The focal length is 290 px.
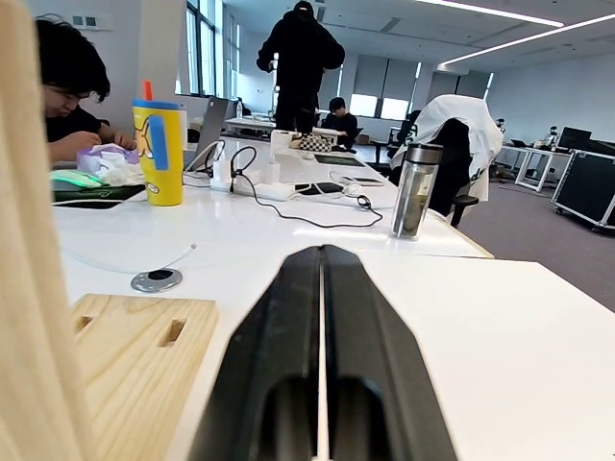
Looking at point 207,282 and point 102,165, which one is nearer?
point 207,282

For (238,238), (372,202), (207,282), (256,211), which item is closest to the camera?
(207,282)

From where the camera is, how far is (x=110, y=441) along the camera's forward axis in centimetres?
17.4

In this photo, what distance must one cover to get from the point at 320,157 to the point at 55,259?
1.52 m

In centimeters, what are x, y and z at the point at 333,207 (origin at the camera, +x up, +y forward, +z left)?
(9.4, 75.2, -5.7)

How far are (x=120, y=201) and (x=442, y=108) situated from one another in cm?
161.1

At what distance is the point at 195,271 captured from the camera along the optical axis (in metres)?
0.40

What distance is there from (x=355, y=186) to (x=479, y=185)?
1020 mm

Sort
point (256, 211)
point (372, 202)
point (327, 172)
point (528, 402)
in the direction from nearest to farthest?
point (528, 402), point (256, 211), point (372, 202), point (327, 172)

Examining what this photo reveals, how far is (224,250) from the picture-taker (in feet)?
1.54

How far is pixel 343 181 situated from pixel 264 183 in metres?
0.33

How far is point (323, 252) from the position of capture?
89 mm

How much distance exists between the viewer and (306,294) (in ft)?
0.23

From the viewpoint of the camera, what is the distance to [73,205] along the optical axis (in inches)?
22.97

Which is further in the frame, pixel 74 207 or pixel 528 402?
pixel 74 207

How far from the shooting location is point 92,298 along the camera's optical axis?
28.8 cm

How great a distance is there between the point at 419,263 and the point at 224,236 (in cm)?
34.2

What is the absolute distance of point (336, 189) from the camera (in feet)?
2.98

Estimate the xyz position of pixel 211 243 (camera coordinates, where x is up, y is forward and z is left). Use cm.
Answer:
(0.1, 48.7, 16.7)

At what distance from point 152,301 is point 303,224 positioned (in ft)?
1.23

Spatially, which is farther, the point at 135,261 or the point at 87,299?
the point at 135,261

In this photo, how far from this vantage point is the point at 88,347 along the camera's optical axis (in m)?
0.23

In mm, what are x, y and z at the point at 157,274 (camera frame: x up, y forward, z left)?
(-39, 381, 202)
